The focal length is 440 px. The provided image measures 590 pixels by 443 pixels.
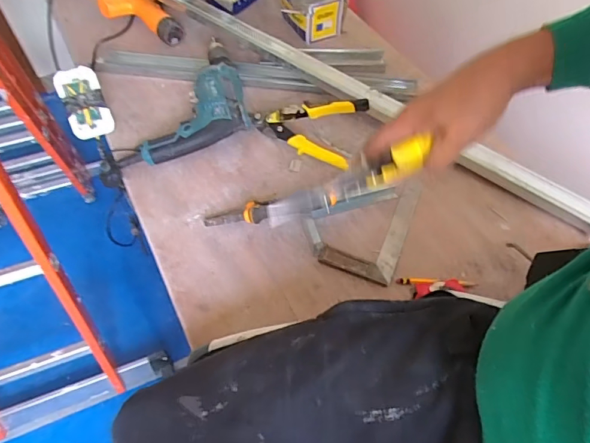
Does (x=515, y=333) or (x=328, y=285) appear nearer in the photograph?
(x=515, y=333)

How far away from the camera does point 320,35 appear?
912mm

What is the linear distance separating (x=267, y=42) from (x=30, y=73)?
132.8 cm

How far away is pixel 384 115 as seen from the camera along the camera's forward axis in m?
0.761

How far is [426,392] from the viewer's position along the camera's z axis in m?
0.382

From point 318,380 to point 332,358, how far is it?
24mm

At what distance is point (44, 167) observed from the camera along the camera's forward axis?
4.459ft

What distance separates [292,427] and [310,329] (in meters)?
0.097

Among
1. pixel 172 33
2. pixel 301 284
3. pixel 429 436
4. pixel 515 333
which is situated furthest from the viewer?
pixel 172 33

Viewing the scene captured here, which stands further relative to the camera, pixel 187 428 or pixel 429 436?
pixel 187 428

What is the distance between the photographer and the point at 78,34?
972mm

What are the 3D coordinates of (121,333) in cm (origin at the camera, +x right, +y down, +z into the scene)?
(-48.8, 31.3, 123.5)

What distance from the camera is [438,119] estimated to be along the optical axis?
41.5cm

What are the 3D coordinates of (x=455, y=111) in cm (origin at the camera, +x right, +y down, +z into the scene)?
(14.9, -10.3, 41.0)

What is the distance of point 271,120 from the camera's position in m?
0.759

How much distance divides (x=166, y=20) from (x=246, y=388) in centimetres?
76.4

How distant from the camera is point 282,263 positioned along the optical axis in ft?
2.028

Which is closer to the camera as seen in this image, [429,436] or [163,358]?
[429,436]

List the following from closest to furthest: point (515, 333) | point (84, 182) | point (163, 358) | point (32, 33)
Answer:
point (515, 333) < point (163, 358) < point (84, 182) < point (32, 33)

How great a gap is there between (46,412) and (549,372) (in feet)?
3.982

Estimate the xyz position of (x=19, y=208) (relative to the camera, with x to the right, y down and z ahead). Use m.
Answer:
(-0.519, -0.024, 0.829)

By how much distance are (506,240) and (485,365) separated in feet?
1.234

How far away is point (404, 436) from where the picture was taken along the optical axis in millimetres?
370
